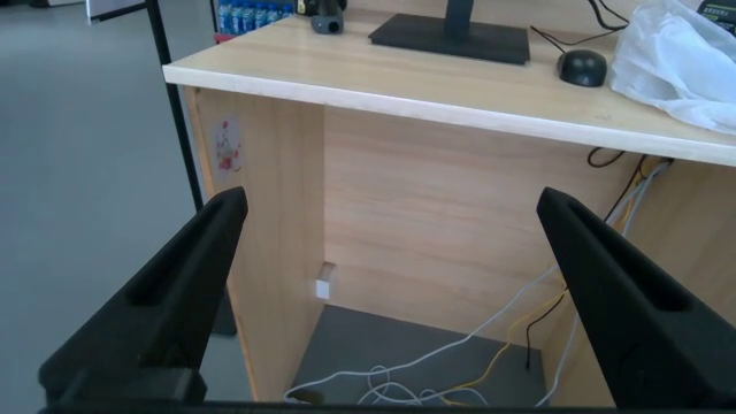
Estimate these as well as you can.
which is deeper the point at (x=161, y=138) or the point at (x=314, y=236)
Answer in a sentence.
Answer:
Checking the point at (x=161, y=138) against the point at (x=314, y=236), the farther from the camera turns out to be the point at (x=161, y=138).
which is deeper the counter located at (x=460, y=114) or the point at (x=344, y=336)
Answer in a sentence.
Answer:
Checking the counter located at (x=460, y=114) against the point at (x=344, y=336), the farther from the camera turns out to be the point at (x=344, y=336).
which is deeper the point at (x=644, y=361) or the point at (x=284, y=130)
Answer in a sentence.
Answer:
Checking the point at (x=644, y=361) against the point at (x=284, y=130), the farther from the camera turns out to be the point at (x=284, y=130).
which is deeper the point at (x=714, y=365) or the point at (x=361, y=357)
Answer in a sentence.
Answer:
Checking the point at (x=714, y=365) against the point at (x=361, y=357), the farther from the camera turns out to be the point at (x=361, y=357).
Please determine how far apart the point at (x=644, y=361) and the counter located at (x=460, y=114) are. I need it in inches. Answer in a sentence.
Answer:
A string stretched from the point at (x=644, y=361) to the counter located at (x=460, y=114) would measure 12.5 inches.
